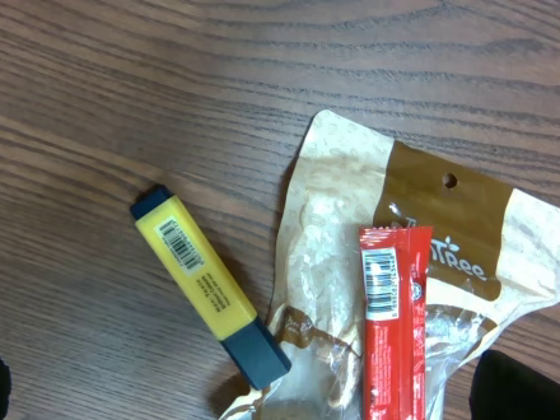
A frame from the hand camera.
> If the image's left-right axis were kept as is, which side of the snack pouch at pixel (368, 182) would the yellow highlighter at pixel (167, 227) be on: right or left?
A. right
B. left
B
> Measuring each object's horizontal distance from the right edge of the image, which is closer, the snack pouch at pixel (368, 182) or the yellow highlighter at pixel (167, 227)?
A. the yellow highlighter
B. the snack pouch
B
